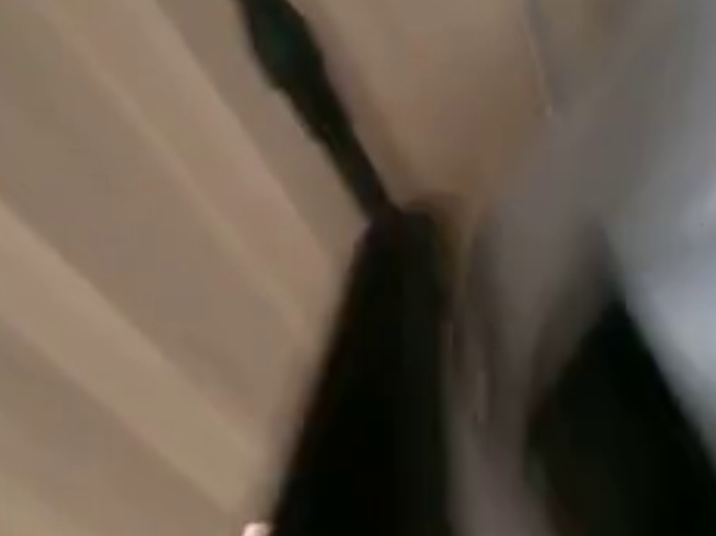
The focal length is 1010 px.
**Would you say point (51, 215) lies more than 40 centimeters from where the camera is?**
yes

